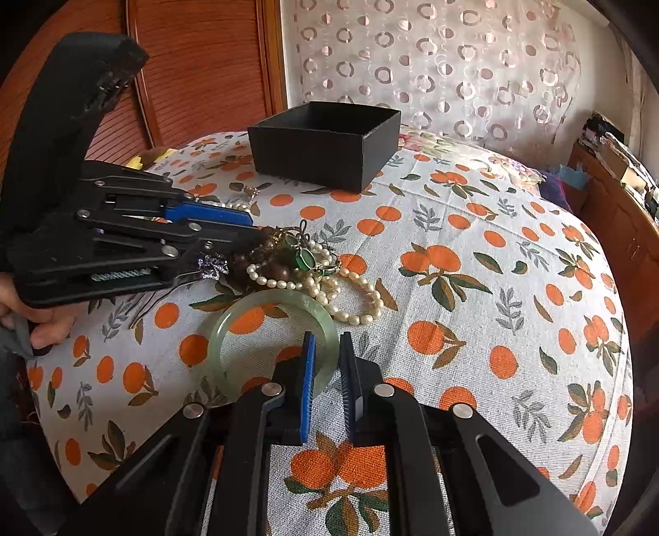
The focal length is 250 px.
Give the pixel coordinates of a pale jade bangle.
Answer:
(231,326)

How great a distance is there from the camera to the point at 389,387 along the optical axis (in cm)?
7.8

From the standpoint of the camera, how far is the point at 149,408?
10.4cm

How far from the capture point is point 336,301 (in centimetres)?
14.8

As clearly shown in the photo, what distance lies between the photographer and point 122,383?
0.111 metres

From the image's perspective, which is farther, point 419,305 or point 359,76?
point 359,76

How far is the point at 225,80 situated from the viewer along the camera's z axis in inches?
31.69

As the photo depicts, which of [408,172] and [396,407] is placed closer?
[396,407]

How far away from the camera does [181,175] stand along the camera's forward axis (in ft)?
0.938

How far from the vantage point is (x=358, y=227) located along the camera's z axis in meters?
0.190

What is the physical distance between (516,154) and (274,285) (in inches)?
86.26

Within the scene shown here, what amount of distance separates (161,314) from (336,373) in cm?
12.2

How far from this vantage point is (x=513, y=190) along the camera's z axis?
0.760ft

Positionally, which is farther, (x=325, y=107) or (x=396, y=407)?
(x=325, y=107)

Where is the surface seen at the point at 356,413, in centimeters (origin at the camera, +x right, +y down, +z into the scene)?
(0.9, 4.3, 7.2)

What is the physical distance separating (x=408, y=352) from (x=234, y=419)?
0.308 ft

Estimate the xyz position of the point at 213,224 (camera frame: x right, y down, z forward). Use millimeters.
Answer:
(-64, -30, 128)

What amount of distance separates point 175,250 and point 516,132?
7.196 feet
